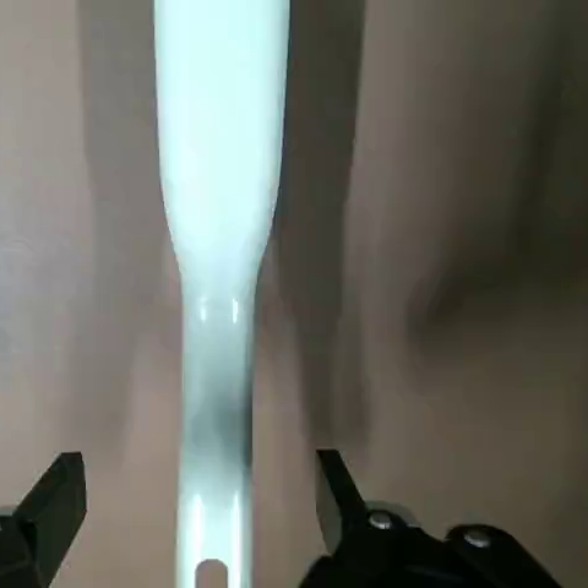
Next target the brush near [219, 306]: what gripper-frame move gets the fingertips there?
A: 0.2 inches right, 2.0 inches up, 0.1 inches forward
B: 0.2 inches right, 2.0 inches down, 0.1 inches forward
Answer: A
